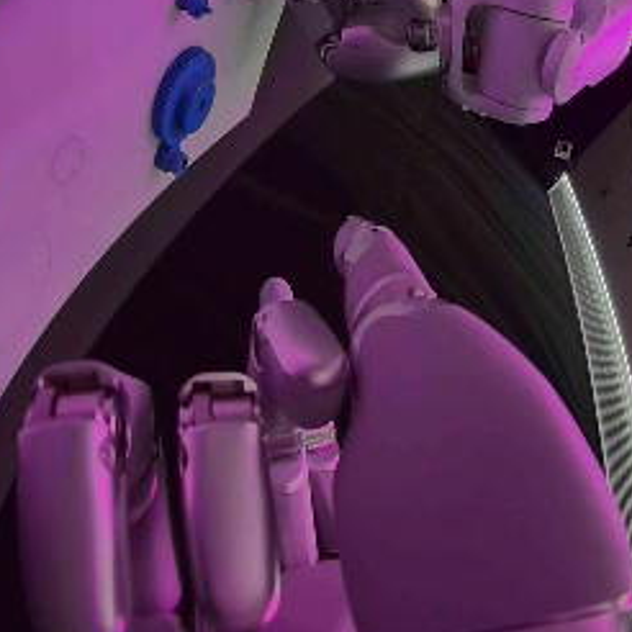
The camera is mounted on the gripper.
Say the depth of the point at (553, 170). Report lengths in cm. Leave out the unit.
232.3
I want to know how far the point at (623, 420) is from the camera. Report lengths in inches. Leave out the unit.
45.5
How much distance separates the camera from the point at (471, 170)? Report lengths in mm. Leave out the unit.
1777
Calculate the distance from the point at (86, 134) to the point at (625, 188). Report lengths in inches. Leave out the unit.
107.0
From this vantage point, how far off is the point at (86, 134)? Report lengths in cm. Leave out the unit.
16.3
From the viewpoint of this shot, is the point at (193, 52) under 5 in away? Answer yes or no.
No.
